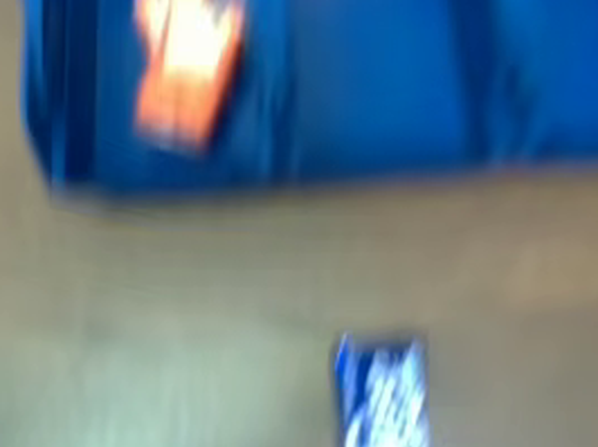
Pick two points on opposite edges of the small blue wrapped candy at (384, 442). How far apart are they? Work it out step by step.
Physical span ≈ 3.6 cm
Edges: (338, 444), (430, 442)
Span in pixels = sqrt((430 - 338)^2 + (444 - 442)^2) = 92 px
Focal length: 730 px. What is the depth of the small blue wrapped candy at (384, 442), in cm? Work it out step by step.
Distance from the camera = focal length * physical span / span in pixels = 730 * 3.6 / 92 = 28.6 cm
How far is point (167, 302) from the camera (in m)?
0.328
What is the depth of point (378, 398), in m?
0.290
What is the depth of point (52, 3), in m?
0.298
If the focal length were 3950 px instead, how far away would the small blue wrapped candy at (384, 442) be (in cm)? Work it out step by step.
Distance from the camera = focal length * physical span / span in pixels = 3950 * 3.6 / 92 = 154.6 cm
